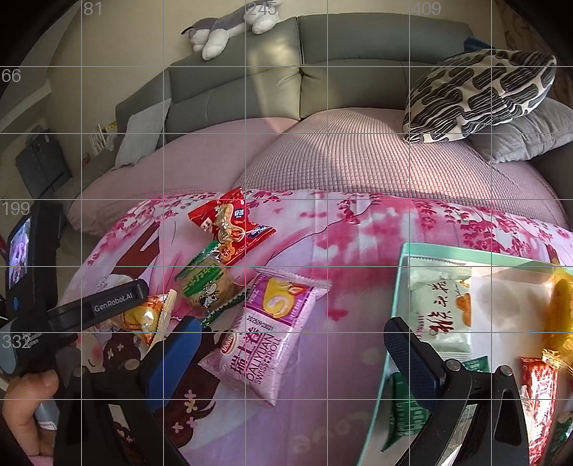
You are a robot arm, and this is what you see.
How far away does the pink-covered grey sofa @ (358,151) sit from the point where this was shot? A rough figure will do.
34 centimeters
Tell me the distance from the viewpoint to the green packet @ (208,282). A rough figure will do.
20 centimeters
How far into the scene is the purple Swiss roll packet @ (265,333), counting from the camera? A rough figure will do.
14 centimeters
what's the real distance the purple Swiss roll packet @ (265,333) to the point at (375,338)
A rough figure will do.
8 centimeters
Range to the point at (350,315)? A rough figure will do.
17 centimeters
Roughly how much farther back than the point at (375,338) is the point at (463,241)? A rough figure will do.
3 centimeters
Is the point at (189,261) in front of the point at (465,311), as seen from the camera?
No
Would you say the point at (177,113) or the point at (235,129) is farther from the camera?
The point at (177,113)
